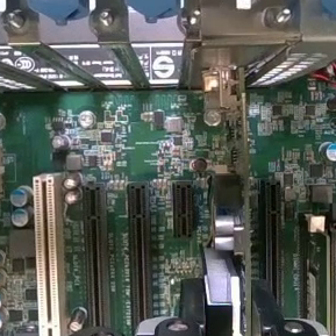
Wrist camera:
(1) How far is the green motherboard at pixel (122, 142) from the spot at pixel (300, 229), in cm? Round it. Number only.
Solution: 9
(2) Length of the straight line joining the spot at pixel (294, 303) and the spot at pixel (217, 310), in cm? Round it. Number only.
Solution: 10
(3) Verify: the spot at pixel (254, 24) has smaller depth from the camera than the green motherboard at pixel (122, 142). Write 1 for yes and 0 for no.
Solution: 1
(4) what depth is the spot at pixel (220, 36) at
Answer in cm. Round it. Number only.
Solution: 11
